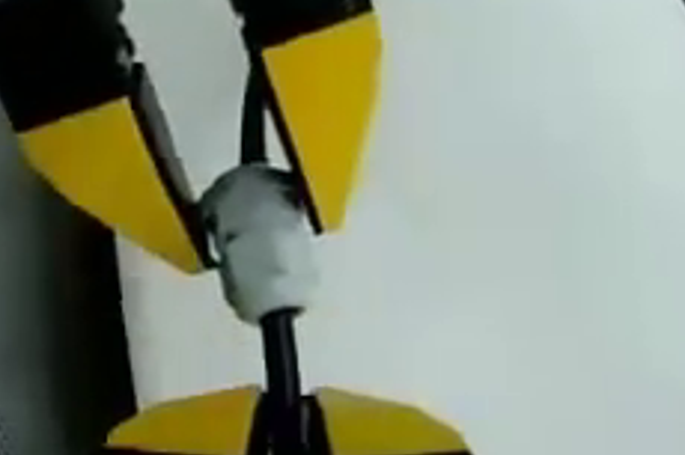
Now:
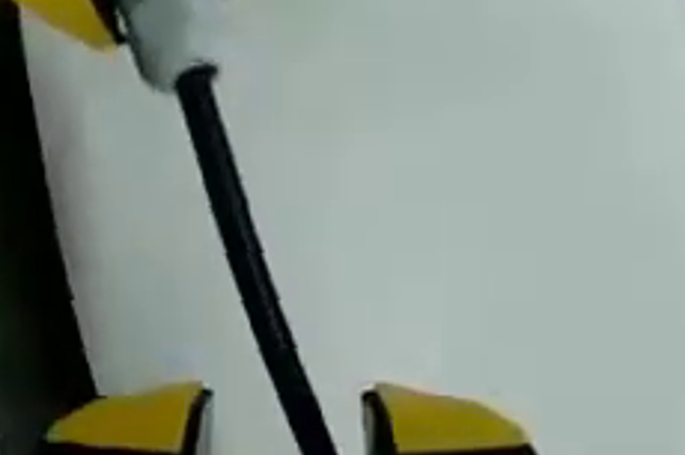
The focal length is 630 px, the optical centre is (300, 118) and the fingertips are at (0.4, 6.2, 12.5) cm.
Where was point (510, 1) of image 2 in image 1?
[571, 171]
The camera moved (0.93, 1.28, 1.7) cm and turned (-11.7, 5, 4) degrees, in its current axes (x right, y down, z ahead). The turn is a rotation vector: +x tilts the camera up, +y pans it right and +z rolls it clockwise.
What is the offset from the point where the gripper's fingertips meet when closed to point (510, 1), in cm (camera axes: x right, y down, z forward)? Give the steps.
Match in image 1: (571, 171)
Lens distortion: too large to triangulate
Estimated depth ~ 26.0 cm
Right of the camera ~ 9.1 cm
Down from the camera ~ -5.1 cm
From the fingertips = (right, down, depth) - fingertips = (9.1, -5.1, 26.0) - (0.4, 6.2, 12.5) = (8.7, -11.3, 13.5) cm
Is that point where the fingertips would close? no
